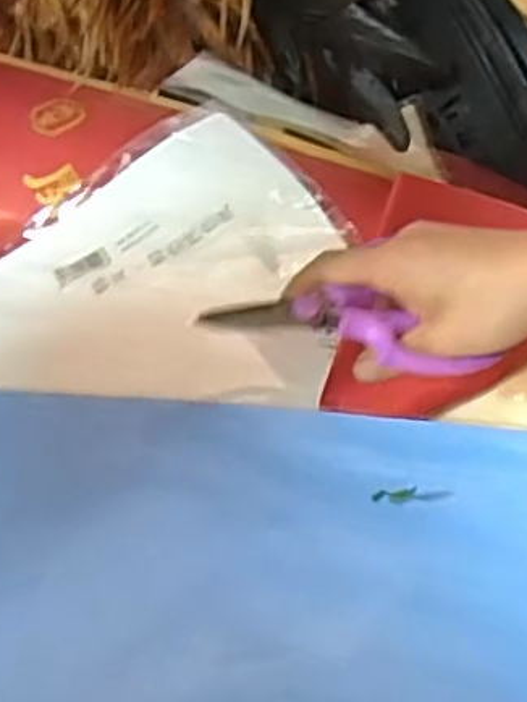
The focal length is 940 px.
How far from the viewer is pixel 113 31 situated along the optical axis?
0.592m

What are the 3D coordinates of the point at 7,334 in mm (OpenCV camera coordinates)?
(-174, -12, 645)

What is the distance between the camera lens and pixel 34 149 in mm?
689

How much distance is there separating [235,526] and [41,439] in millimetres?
132

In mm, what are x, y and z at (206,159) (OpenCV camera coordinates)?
(-41, -138, 673)

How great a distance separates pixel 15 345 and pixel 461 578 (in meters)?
0.326

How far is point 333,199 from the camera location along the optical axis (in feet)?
2.216

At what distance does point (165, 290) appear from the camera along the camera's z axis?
2.199 ft

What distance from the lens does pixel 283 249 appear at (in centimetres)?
67.5

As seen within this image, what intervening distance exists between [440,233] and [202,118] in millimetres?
263

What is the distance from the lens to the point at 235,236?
0.679m

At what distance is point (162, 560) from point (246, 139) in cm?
30.0

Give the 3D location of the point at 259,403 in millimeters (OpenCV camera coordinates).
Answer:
(-2, 33, 601)

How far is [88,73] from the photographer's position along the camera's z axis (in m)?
0.613

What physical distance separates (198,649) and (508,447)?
213 mm

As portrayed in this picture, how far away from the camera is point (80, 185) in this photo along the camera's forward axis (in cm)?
69.6

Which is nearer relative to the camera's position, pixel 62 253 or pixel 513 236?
pixel 513 236

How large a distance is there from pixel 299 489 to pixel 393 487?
5.5cm

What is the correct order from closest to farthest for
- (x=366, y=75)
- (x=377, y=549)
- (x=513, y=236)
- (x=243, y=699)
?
(x=513, y=236) → (x=243, y=699) → (x=377, y=549) → (x=366, y=75)

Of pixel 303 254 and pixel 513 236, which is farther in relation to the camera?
pixel 303 254

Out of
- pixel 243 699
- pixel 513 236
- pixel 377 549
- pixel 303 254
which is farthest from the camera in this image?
pixel 303 254

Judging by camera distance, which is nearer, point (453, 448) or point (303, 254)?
point (453, 448)

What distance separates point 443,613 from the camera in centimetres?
52.1
